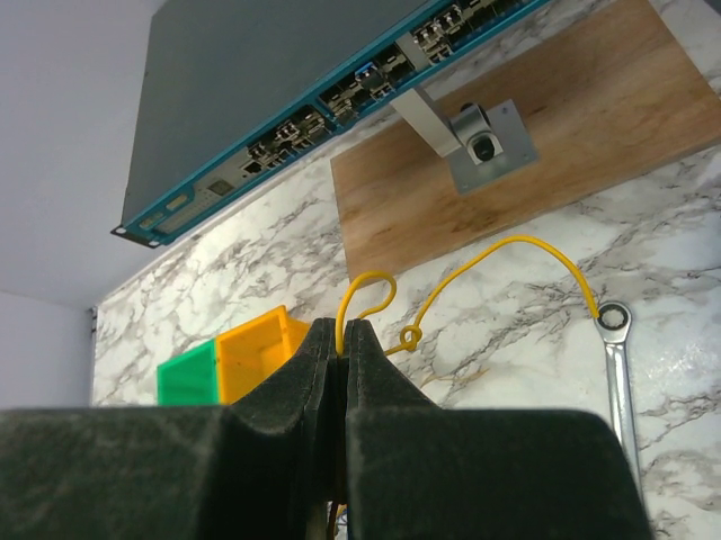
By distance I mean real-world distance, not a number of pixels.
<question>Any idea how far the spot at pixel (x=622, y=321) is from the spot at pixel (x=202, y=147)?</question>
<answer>roughly 40.5cm</answer>
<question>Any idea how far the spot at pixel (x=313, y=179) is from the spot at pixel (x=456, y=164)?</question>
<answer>roughly 24.9cm</answer>
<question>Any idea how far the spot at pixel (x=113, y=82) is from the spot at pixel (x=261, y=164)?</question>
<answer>roughly 36.8cm</answer>
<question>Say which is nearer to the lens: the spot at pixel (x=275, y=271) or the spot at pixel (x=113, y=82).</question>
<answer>the spot at pixel (x=113, y=82)</answer>
